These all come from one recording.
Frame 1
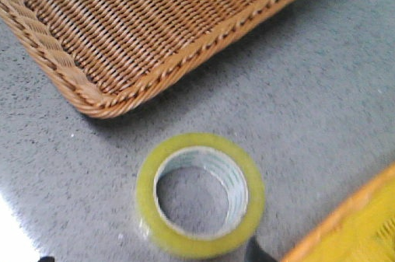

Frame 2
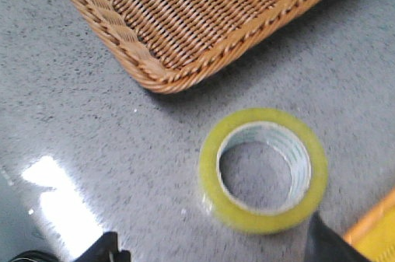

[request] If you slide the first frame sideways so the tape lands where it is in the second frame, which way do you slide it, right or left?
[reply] right
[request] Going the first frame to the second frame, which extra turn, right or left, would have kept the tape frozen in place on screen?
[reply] right
